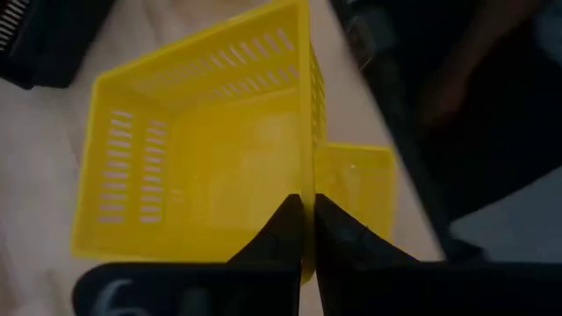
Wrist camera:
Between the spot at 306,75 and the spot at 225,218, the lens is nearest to the spot at 306,75.
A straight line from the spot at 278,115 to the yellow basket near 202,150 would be 65 mm long.
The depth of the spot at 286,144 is 178 mm.
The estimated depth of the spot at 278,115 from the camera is 184 mm.
